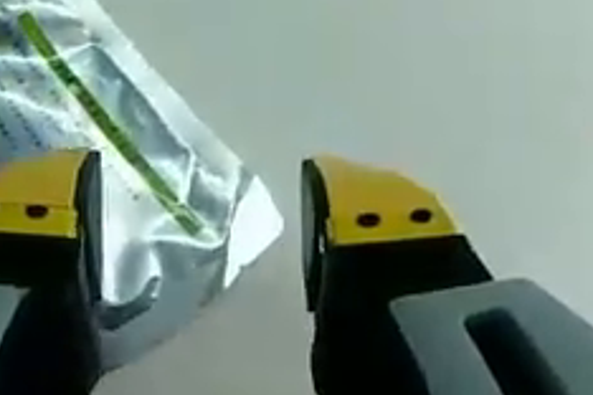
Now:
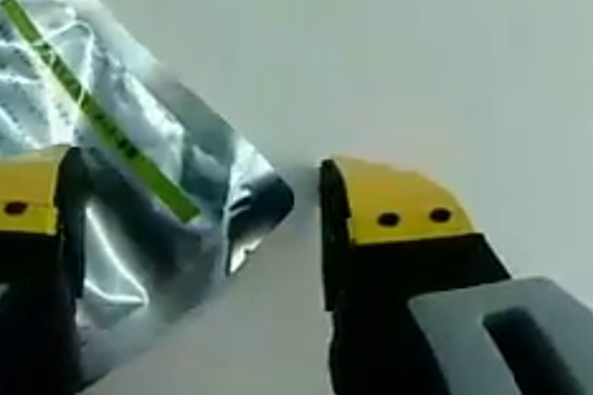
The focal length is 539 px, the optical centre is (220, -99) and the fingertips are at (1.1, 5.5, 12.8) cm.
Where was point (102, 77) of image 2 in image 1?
[116, 94]
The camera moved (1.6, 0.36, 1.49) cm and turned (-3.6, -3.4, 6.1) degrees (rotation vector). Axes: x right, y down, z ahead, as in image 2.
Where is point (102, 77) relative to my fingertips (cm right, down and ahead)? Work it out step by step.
Match in image 1: (116, 94)
Lens distortion: significant, but it mostly cancels in the depth
With the camera's turn undone = (116, 94) rotated by (3.6, 3.4, -6.1) degrees = (169, 63)
Shift in x = 169 - 102 = 67 px
Pixels from centre = 169 - 220 = -51 px
Depth = (focal length * move right - pixels from centre * move ahead) / shift = (539 * 1.6 - (-51) * 1.49) / 67 = (862.4 - (-75.99)) / 67 = 938.39 / 67 = 14.0 cm
Right of the camera ~ -3.2 cm
Down from the camera ~ 4.8 cm
Offset = (right, down, depth) - fingertips = (-3.2, 4.8, 14.0) - (1.1, 5.5, 12.8) = (-4.3, -0.7, 1.2) cm
Would the fingertips close on that exact spot? maybe
